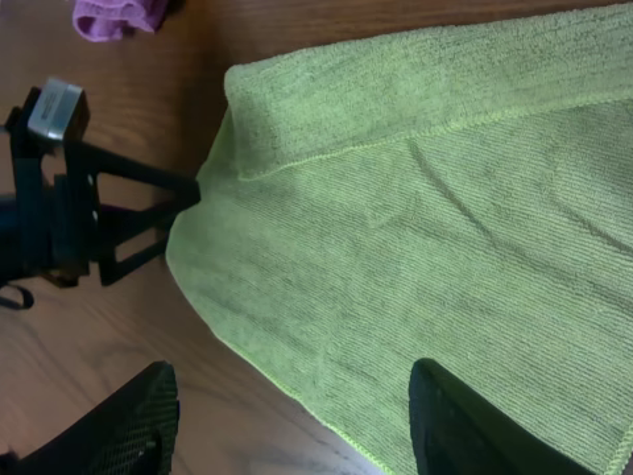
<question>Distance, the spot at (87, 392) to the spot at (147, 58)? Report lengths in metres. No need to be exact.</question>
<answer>0.34 m</answer>
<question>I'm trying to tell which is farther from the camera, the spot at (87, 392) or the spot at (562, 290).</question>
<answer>The spot at (87, 392)</answer>
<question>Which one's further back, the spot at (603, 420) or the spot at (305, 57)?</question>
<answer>The spot at (305, 57)</answer>
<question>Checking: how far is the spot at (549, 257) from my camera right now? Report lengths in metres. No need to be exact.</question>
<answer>0.21 m</answer>
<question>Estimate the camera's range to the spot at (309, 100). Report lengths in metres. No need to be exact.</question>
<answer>0.29 m</answer>
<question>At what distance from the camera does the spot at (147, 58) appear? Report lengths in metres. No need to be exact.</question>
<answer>0.41 m</answer>
